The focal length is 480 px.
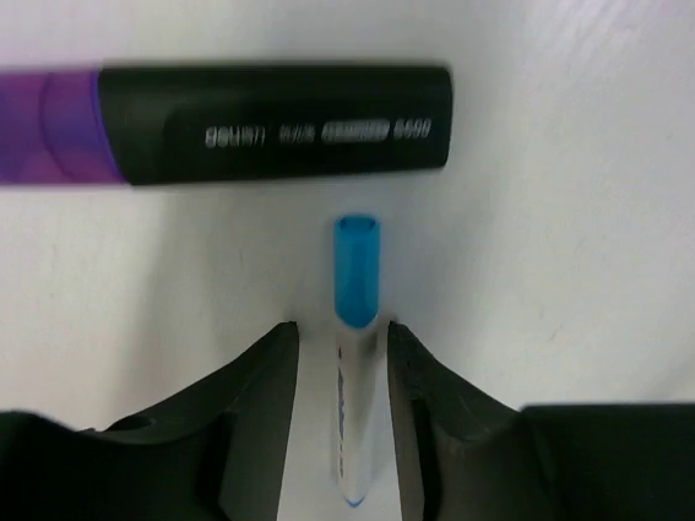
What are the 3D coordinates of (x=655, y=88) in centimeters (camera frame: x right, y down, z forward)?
(7.0, -3.9, 10.8)

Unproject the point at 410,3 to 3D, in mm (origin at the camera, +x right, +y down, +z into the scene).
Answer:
(13, -53, 100)

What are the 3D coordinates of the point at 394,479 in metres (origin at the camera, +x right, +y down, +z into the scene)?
(0.019, 0.088, 0.189)

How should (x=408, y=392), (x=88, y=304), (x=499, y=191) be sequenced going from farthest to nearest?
(x=88, y=304) → (x=499, y=191) → (x=408, y=392)

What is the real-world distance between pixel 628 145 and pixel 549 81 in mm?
27

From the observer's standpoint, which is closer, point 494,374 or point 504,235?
point 504,235

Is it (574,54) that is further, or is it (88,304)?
(88,304)

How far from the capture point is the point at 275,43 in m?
0.10

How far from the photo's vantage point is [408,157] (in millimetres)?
107

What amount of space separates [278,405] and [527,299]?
0.08 m

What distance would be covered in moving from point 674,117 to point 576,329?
0.07 metres

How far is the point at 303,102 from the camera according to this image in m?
0.10

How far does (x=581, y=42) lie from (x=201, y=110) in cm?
8.3

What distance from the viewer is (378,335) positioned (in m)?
0.15

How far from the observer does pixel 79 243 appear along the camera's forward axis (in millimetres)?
132

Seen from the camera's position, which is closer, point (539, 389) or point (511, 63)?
point (511, 63)

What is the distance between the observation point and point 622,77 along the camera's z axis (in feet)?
0.35

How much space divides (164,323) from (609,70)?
0.14 m

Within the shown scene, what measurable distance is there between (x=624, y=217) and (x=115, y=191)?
13.3 centimetres

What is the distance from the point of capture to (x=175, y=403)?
0.277ft

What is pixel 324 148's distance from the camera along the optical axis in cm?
10.5

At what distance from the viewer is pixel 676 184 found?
0.12 metres

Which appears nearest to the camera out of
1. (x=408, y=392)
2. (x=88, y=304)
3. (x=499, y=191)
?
(x=408, y=392)
